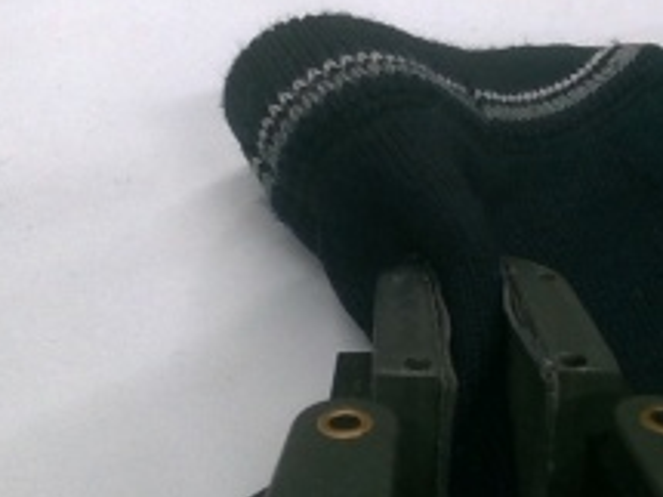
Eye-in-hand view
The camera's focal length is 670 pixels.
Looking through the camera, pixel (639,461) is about 5.9 cm away.
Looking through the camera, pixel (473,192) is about 9.8 cm away.
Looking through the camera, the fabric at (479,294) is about 8.7 cm away.
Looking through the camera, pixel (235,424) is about 11.0 cm away.
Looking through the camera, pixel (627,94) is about 11.8 cm away.
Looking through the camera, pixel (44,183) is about 13.8 cm away.
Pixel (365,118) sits 9.4 cm from the camera.
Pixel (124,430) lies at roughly 10.9 cm from the camera.
